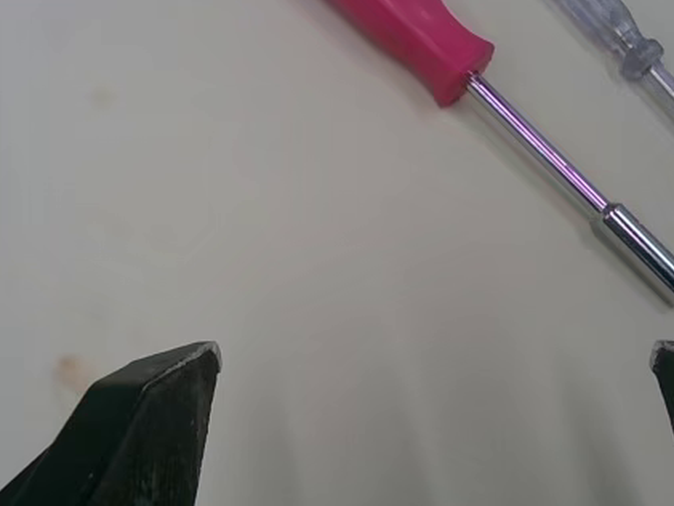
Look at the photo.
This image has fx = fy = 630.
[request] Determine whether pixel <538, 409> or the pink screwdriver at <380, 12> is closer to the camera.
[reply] Pixel <538, 409>
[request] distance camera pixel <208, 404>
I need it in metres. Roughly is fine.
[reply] 0.10 m
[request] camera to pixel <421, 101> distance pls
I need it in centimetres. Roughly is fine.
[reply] 19 cm
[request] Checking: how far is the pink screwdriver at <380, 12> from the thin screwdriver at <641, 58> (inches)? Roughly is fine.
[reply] 3 in
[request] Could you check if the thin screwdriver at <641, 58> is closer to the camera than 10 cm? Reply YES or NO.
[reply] NO
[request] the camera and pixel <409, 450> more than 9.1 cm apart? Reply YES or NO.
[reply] YES
